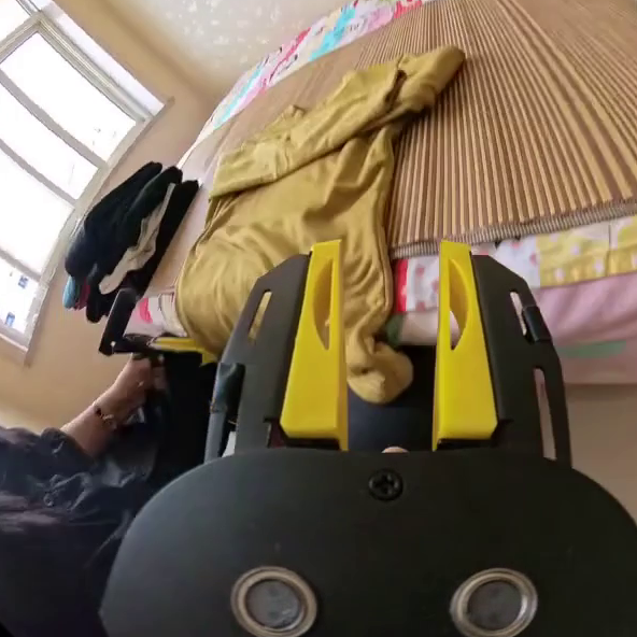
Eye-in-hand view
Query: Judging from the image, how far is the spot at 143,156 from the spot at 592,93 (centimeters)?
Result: 243.6 cm
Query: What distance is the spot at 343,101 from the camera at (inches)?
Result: 17.7 in
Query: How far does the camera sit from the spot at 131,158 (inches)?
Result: 69.1 in
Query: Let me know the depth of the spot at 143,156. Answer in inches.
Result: 71.1 in
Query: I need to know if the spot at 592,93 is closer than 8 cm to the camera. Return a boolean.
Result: false
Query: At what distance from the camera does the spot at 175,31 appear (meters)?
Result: 1.439 m
